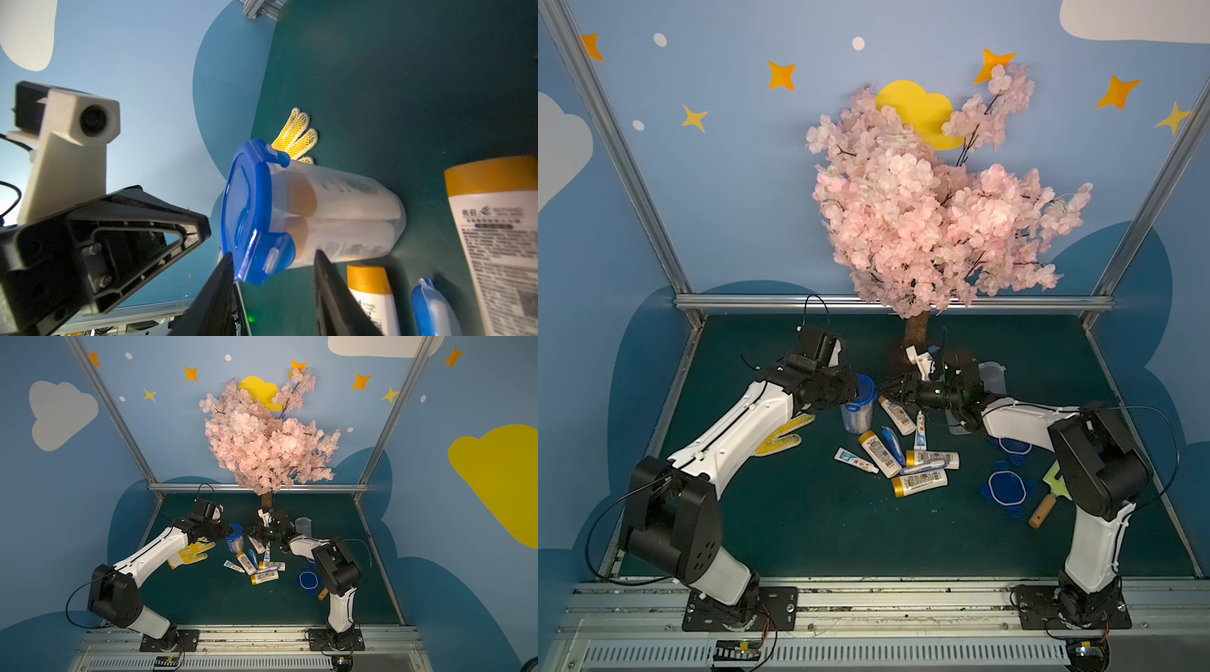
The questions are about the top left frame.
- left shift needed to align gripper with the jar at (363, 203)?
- No
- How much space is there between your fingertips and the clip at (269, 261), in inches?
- Roughly 0.3 inches
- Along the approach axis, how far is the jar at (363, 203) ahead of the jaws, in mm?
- Roughly 51 millimeters
